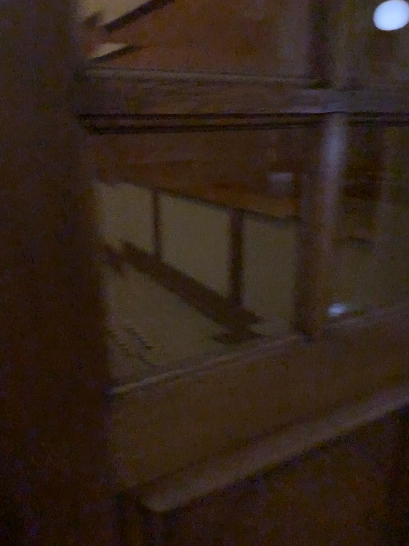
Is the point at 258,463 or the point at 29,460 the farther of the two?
the point at 258,463

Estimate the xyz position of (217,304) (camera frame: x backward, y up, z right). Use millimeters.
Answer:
(-3117, -261, 94)

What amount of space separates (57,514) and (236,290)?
2.37 metres

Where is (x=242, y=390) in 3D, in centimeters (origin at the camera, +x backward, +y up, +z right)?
(-70, -19, 6)

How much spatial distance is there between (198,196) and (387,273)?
245 centimetres

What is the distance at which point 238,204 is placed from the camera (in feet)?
8.88

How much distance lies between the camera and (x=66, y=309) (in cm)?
49

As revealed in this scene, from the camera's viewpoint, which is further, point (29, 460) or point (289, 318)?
point (289, 318)

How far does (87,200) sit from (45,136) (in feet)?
0.24

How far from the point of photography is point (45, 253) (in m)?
0.47

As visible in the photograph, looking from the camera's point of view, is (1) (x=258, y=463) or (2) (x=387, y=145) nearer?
(2) (x=387, y=145)

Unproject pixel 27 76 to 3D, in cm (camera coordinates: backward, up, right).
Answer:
(-43, 18, -17)

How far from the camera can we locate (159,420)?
63 centimetres

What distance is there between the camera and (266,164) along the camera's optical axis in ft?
7.82

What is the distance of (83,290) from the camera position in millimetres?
477

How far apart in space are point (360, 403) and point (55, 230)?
1.94 ft

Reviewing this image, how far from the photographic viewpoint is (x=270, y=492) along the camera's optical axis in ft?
2.81

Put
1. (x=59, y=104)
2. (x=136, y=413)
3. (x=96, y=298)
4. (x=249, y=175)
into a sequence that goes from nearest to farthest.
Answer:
(x=59, y=104), (x=96, y=298), (x=136, y=413), (x=249, y=175)

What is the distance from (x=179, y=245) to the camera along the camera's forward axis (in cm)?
344

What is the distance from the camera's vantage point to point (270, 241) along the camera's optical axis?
2.53 m

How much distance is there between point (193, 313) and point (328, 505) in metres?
2.47

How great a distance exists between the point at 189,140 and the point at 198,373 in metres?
2.62

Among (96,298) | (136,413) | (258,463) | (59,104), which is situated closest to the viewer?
(59,104)
